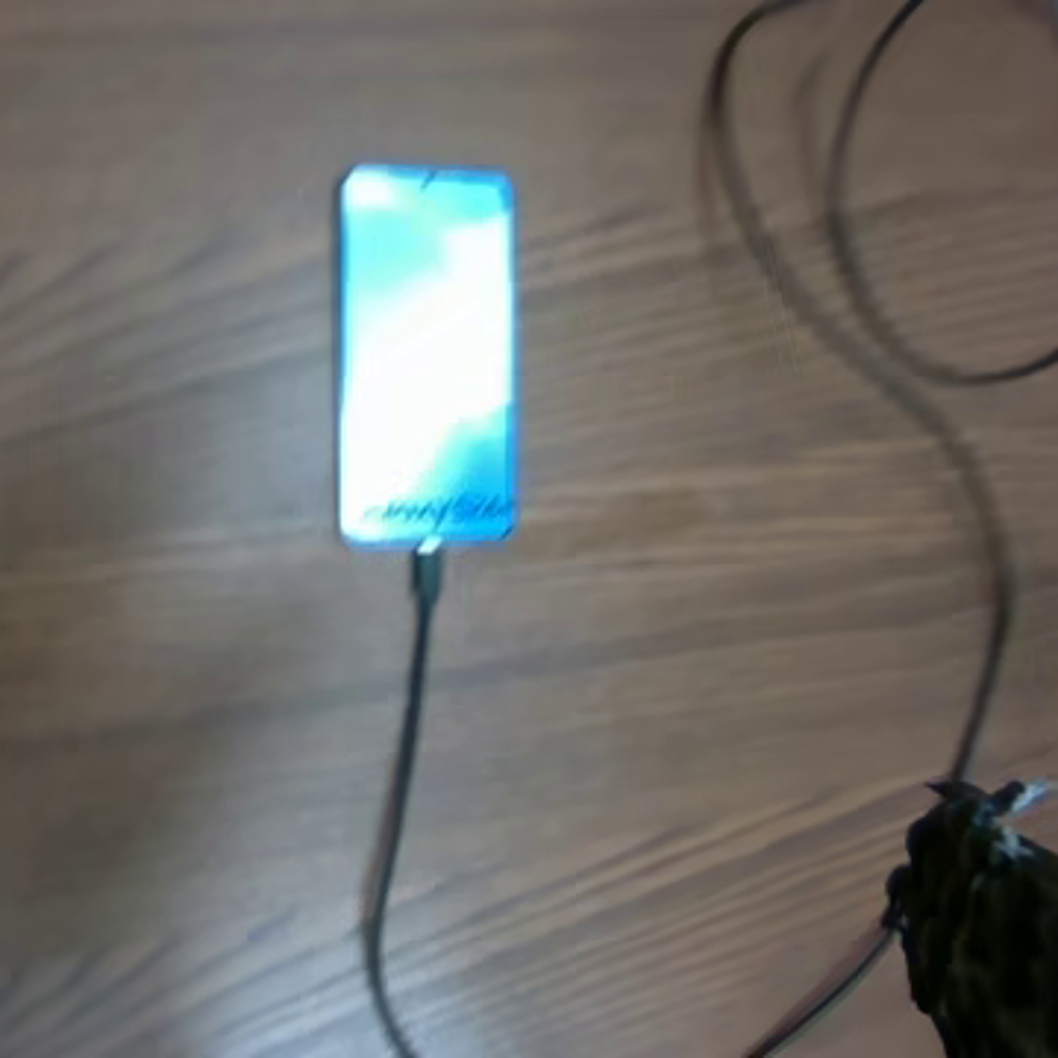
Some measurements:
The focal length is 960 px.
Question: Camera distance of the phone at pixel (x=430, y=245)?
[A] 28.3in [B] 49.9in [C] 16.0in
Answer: C

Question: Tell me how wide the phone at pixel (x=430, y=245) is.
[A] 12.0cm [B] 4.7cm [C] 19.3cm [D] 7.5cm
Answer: D

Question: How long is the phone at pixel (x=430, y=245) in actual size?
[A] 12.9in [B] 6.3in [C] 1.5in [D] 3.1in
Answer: B

